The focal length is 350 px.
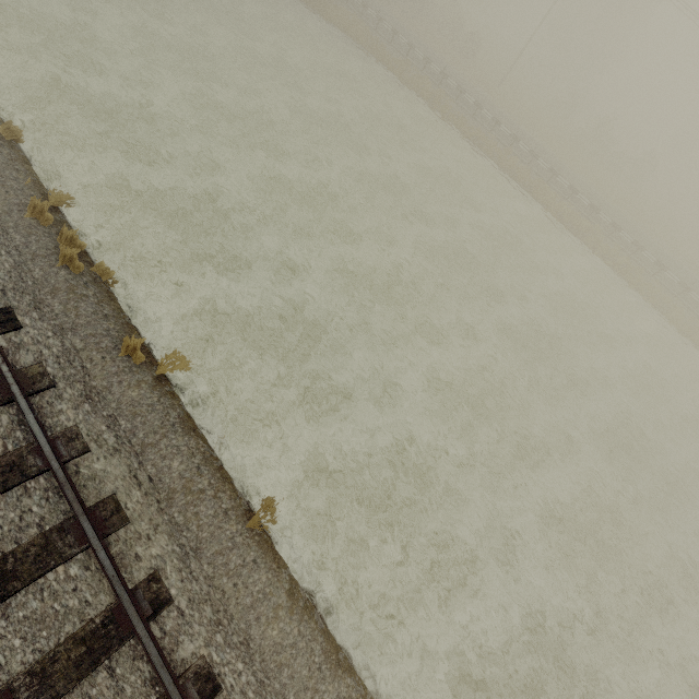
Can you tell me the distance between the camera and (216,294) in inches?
407

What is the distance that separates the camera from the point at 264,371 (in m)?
9.60

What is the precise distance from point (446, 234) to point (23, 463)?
1732 cm

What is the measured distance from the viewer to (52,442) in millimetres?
5812

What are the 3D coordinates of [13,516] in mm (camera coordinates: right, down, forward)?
(-5015, 2487, 5219)

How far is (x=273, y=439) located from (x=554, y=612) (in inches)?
336

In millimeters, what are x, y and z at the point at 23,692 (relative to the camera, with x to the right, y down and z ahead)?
(-4077, 4296, 4371)

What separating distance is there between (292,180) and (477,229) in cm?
1033

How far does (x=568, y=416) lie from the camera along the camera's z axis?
44.5 feet

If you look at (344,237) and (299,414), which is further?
(344,237)

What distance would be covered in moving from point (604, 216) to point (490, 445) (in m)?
23.3

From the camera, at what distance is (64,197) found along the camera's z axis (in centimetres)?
874

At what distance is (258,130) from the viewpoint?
630 inches

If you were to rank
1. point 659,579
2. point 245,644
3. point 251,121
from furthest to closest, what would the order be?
point 251,121 → point 659,579 → point 245,644

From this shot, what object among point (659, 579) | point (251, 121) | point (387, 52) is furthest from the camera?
point (387, 52)

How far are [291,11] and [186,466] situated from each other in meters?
33.1

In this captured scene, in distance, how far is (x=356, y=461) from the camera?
9.27 m

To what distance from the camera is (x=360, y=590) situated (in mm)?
7691

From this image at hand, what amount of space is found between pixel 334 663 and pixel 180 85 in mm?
20766

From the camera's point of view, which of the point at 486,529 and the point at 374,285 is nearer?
the point at 486,529

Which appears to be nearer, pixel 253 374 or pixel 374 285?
pixel 253 374
